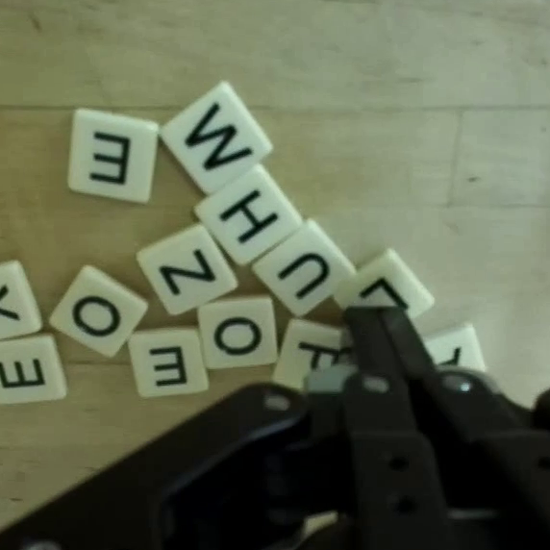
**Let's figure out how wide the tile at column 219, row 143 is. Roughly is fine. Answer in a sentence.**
The tile at column 219, row 143 is approximately 19 millimetres in width.

